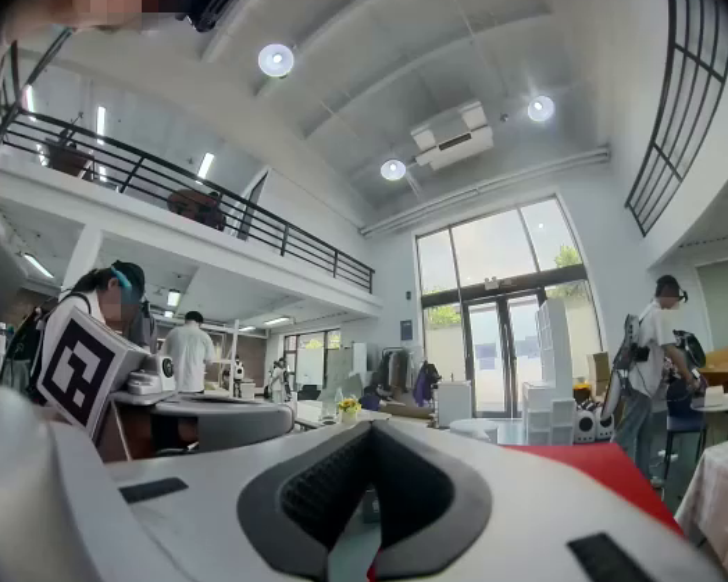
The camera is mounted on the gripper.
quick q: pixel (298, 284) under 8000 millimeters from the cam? Yes.
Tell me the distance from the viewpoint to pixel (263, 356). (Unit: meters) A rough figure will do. Around 6.58 meters.
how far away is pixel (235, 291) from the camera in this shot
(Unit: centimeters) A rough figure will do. Around 362 centimeters.
